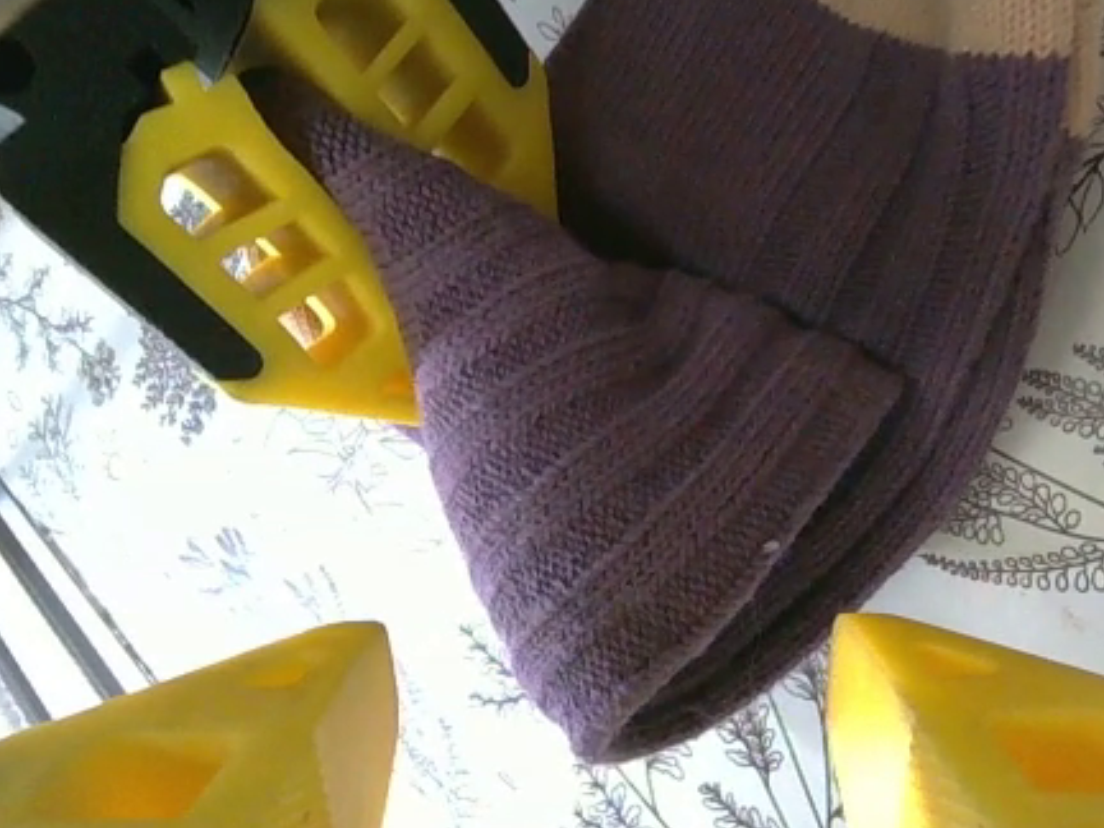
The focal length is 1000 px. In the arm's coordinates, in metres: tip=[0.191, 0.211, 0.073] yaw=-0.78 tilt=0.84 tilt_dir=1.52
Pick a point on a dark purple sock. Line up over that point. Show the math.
Dark purple sock: at (796, 185)
Spot straight below the gripper: (701, 637)
Gap right in the picture ≈ 0.001 m
Gap up in the picture ≈ 0.054 m
Picture right, in the arm's axes = (cos(yaw), sin(yaw)) = (cos(-0.78), sin(-0.78)) = (0.711, -0.703)
Picture up, in the arm's axes = (-sin(yaw), cos(yaw)) = (0.703, 0.711)
Move = gap right · picture right + gap up · picture up = 0.001 · (0.711, -0.703) + 0.054 · (0.703, 0.711) = (0.039, 0.038) m
New position = tip + move = (0.191, 0.211) + (0.039, 0.038) = (0.230, 0.249) m
Distance to move = √(0.039² + 0.038²) = 0.054 m
Lined up to begin with (within 0.02 m)? 0.054 ≥ 0.02, so no
